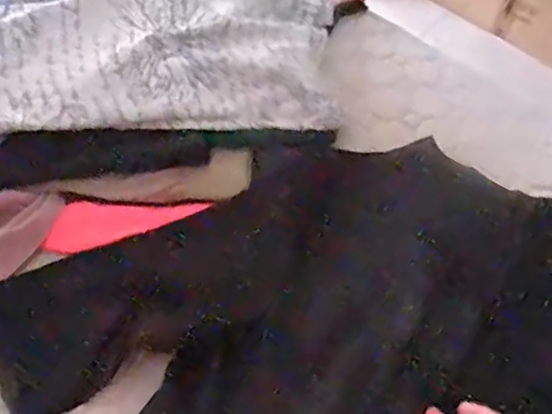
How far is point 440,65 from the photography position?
789 millimetres

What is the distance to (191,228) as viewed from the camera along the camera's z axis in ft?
1.972

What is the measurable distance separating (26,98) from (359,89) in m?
0.350

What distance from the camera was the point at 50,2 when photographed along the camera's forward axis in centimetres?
59.9

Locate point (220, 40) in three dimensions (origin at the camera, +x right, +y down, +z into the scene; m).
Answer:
(-0.062, -0.173, 0.648)

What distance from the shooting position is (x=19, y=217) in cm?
58.0

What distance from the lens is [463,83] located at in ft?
2.548

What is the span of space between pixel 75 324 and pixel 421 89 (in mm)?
466

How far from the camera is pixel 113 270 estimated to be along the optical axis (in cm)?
58.0

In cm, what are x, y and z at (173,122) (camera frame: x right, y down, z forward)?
(-10.4, -8.2, 60.3)

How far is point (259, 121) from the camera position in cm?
65.0

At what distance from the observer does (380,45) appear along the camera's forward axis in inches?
30.01

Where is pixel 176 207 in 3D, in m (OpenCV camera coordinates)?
(-0.102, 0.001, 0.607)

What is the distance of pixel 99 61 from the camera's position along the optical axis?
0.588m
